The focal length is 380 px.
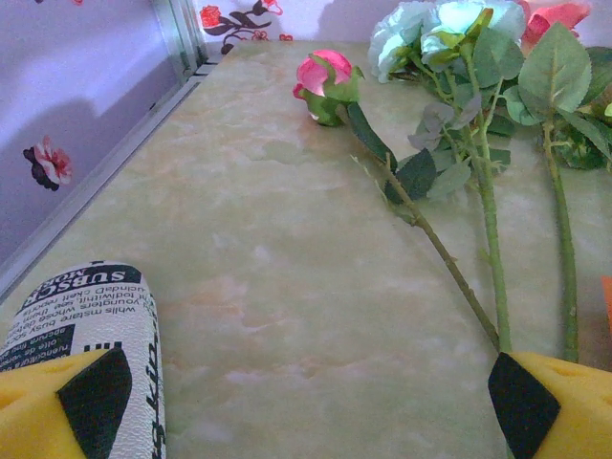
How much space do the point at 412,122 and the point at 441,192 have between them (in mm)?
91

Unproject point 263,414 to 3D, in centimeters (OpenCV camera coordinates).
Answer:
(-1.8, 7.8, 15.7)

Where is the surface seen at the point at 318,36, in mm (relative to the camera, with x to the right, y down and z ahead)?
(15, -219, 424)

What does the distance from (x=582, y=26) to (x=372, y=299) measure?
14.49 inches

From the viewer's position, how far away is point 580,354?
6.44 inches

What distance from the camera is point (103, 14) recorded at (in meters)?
0.349

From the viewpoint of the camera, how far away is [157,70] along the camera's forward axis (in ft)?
1.406

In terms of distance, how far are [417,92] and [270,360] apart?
0.873 feet

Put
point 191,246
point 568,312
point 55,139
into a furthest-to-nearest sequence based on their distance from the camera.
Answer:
1. point 55,139
2. point 191,246
3. point 568,312

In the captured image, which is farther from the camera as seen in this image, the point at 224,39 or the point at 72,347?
the point at 224,39

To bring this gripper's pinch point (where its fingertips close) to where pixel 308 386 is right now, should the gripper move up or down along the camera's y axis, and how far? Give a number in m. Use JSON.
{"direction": "down", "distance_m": 0.039}

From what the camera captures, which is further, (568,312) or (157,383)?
(568,312)

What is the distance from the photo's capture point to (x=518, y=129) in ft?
0.920

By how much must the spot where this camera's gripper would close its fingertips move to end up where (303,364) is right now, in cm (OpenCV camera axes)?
(-0.2, 3.2, 7.5)

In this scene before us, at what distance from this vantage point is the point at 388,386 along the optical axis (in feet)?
0.527

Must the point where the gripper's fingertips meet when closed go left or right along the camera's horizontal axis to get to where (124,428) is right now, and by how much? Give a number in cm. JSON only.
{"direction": "left", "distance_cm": 6.2}

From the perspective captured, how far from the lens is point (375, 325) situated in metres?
0.181

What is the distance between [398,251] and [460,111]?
13.2 cm

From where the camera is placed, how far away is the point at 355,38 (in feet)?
1.367

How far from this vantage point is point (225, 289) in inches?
7.95

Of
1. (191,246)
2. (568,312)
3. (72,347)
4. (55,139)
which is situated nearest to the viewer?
(72,347)

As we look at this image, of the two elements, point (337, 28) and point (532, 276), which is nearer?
point (532, 276)

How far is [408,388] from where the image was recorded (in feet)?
0.523

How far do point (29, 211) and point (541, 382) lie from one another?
356 mm

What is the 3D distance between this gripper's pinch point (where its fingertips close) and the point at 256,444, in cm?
8.1

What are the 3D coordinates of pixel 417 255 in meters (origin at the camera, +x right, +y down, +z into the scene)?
(0.062, 0.015, 0.207)
